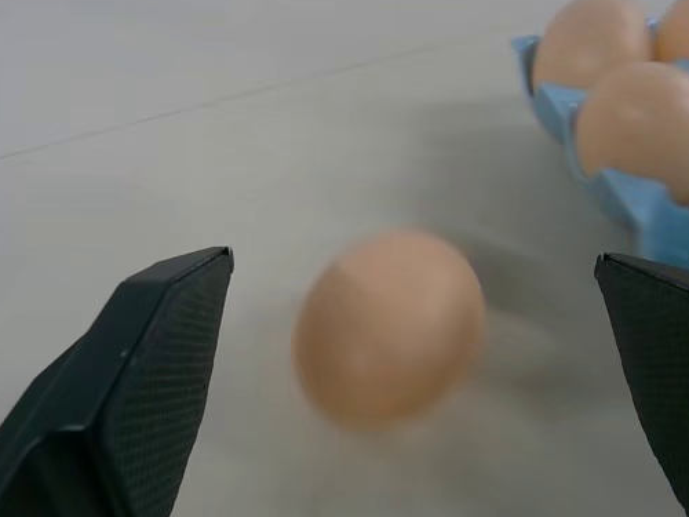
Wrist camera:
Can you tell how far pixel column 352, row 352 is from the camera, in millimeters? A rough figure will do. 115 millimeters
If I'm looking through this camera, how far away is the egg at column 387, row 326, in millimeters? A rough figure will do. 114 millimeters
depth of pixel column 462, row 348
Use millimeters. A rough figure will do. 118 millimeters
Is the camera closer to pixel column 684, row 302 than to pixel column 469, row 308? yes
